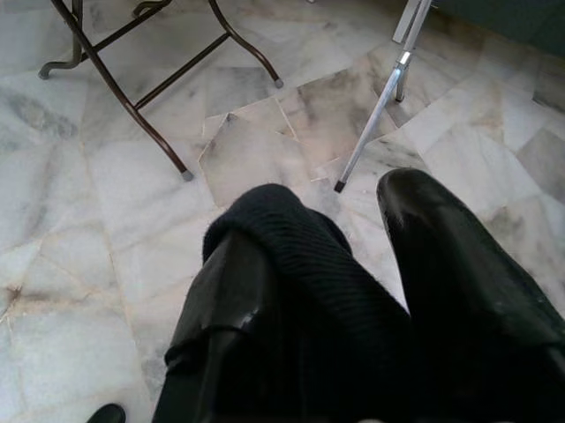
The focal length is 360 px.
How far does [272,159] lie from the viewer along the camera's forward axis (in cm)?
102.8

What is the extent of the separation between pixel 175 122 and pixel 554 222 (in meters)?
1.14

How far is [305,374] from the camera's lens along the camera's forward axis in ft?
0.23

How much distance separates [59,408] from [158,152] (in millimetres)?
642

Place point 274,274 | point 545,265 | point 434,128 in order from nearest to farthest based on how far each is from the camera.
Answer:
point 274,274 < point 545,265 < point 434,128

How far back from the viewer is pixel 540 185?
3.537 ft

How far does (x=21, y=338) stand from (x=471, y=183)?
3.992ft

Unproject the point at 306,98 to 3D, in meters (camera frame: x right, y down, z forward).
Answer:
(0.078, -0.353, 1.154)

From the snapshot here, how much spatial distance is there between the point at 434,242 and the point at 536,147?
135.8 centimetres

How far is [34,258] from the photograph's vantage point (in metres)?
0.85

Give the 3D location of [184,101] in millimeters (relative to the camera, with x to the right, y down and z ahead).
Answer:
(-300, -326, 1099)

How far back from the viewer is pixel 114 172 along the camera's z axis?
3.185ft

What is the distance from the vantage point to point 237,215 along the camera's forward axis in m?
0.07

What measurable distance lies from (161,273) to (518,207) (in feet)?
3.30

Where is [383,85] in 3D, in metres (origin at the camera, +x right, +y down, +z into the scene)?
(0.345, -0.419, 1.218)

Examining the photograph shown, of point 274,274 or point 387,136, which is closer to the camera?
point 274,274

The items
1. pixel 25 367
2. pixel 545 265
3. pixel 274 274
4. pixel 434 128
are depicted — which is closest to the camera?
pixel 274 274

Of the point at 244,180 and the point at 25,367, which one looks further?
the point at 244,180

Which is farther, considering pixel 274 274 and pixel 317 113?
pixel 317 113

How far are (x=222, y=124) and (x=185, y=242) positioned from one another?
1.259 ft

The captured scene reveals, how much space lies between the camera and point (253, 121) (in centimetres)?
108.9

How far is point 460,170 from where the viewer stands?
107.7 cm

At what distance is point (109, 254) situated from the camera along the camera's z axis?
870mm
